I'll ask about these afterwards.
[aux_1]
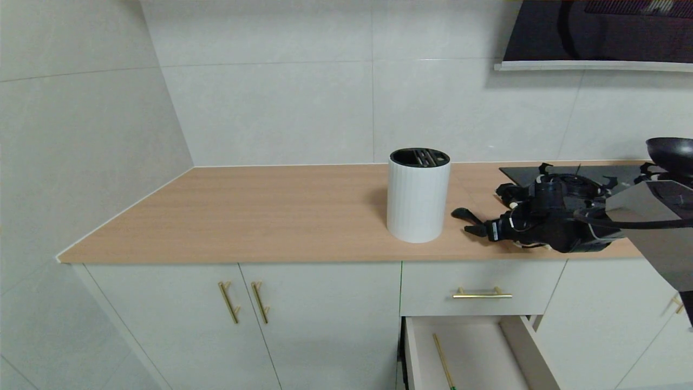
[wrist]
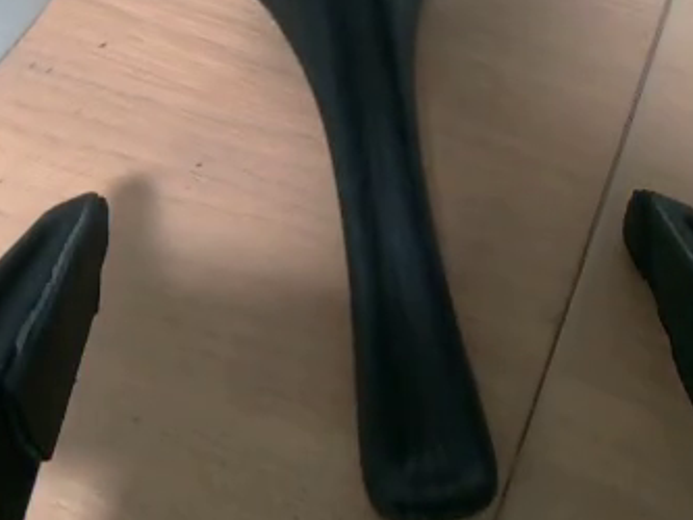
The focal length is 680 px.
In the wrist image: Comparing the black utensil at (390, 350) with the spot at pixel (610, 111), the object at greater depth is the spot at pixel (610, 111).
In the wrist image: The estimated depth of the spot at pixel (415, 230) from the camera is 13.2 cm.
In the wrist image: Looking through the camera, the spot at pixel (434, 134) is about 14.7 cm away.
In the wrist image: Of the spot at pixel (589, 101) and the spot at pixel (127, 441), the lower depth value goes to the spot at pixel (127, 441).
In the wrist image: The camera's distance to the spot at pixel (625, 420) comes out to 12.4 cm.
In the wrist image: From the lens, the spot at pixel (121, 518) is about 11.8 cm away.
